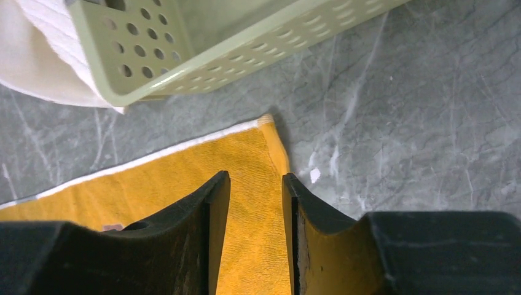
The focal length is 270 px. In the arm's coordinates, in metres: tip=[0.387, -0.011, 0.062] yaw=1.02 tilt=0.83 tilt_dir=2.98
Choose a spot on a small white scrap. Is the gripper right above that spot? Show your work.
Small white scrap: pixel (315, 172)
Where the gripper would land: (285, 163)
Offset right in the image ~ 0.022 m
Offset up in the image ~ -0.005 m
Image right, in the arm's axes = (cos(yaw), sin(yaw)) = (cos(1.02), sin(1.02)) = (0.523, 0.852)
Image up, in the arm's axes = (-sin(yaw), cos(yaw)) = (-0.852, 0.523)
Move = offset right * image right + offset up * image up = 0.022 * (0.523, 0.852) + (-0.005) * (-0.852, 0.523) = (0.016, 0.016) m
New position = tip + move = (0.387, -0.011) + (0.016, 0.016) = (0.403, 0.005) m
Distance to move = sqrt(0.016**2 + 0.016**2) = 0.023 m
Lined up (within 0.02 m)? 0.023 >= 0.02, so no
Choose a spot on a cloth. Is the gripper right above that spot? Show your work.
Cloth: pixel (111, 198)
Where the gripper would land: (285, 163)
Offset right in the image ~ -0.192 m
Offset up in the image ~ -0.051 m
Image right, in the arm's axes = (cos(yaw), sin(yaw)) = (cos(1.02), sin(1.02)) = (0.523, 0.852)
Image up, in the arm's axes = (-sin(yaw), cos(yaw)) = (-0.852, 0.523)
Move = offset right * image right + offset up * image up = -0.192 * (0.523, 0.852) + (-0.051) * (-0.852, 0.523) = (-0.057, -0.190) m
New position = tip + move = (0.387, -0.011) + (-0.057, -0.190) = (0.330, -0.201) m
Distance to move = sqrt((-0.057)**2 + (-0.190)**2) = 0.198 m
Lined up (within 0.02 m)? 0.198 >= 0.02, so no
